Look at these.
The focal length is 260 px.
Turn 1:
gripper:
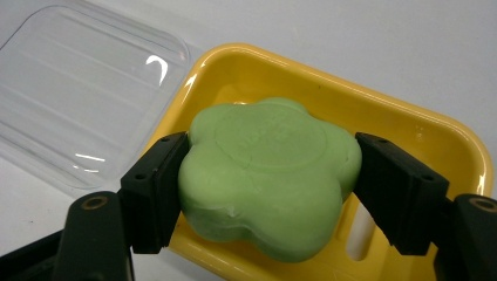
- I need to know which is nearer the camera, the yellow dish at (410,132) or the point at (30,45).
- The yellow dish at (410,132) is closest.
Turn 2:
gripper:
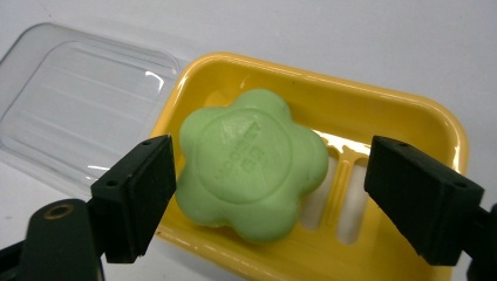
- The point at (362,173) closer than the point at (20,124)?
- Yes
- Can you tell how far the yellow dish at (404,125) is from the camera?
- That's 0.115 m.
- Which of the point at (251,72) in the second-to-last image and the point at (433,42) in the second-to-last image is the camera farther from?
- I think the point at (433,42) in the second-to-last image.
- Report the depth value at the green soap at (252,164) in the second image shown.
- Around 0.098 m.
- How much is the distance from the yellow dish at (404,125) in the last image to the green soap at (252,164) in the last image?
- Close to 0.073 m.
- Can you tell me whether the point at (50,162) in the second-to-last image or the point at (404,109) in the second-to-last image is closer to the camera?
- The point at (404,109) in the second-to-last image is the nearer one.
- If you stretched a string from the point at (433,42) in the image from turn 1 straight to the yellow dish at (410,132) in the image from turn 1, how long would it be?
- About 0.083 m, straight-line.
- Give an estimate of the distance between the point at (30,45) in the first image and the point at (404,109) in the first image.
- It's about 0.223 m.
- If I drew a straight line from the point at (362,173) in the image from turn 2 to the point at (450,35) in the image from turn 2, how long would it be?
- Close to 0.105 m.
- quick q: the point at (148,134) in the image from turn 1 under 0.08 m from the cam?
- No
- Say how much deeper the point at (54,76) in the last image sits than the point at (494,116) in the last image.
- 0.057 m farther.
